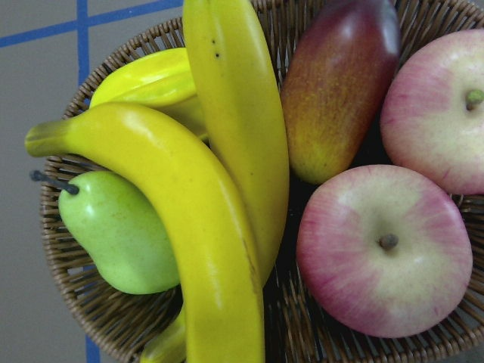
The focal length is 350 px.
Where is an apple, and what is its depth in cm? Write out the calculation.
Location: (383, 255)
Opposite edges: (355, 168), (410, 334)
Span in pixels = √((410 − 355)² + (334 − 168)²) = 175 px
True span ≈ 8.0 cm
Depth = focal length × true span / span in pixels = 350 × 8.0 / 175 = 16.0 cm
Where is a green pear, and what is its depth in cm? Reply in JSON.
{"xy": [110, 217], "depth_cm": 16.9}
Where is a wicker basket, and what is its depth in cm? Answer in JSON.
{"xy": [119, 321], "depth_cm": 20.7}
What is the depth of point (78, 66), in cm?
29.4
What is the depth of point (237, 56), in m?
0.152
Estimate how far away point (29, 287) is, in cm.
25.7
